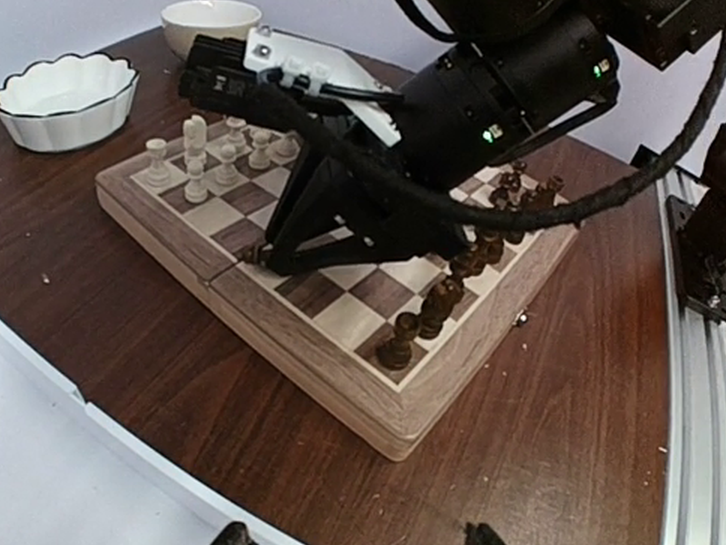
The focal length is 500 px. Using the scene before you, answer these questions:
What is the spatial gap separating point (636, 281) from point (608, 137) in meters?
0.31

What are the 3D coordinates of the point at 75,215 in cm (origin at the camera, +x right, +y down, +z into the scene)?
(-21.3, -4.4, 33.2)

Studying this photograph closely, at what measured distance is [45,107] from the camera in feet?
1.36

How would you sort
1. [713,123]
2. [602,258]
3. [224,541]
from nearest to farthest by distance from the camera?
[224,541], [602,258], [713,123]

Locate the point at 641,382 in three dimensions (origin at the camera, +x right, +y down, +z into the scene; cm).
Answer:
(19.9, 7.7, 31.7)

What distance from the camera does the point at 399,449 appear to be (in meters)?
0.24

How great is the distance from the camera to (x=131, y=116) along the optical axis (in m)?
0.44

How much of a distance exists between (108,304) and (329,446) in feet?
0.52

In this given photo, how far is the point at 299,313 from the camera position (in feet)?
0.90

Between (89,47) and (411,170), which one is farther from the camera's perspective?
(89,47)

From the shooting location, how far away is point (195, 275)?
0.933 feet

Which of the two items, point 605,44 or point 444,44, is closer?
point 605,44

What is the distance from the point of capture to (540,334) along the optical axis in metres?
0.33

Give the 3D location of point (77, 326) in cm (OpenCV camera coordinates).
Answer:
(-17.0, 3.1, 26.7)

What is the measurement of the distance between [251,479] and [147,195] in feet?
0.67

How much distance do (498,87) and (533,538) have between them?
0.22 m

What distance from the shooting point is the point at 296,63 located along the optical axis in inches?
7.43

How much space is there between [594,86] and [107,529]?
0.29m

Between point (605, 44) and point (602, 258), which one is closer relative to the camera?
point (605, 44)

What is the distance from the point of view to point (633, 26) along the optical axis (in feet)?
0.57

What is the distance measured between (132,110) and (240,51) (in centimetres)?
32.7

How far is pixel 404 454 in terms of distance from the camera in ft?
0.80

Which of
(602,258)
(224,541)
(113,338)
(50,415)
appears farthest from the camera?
(602,258)
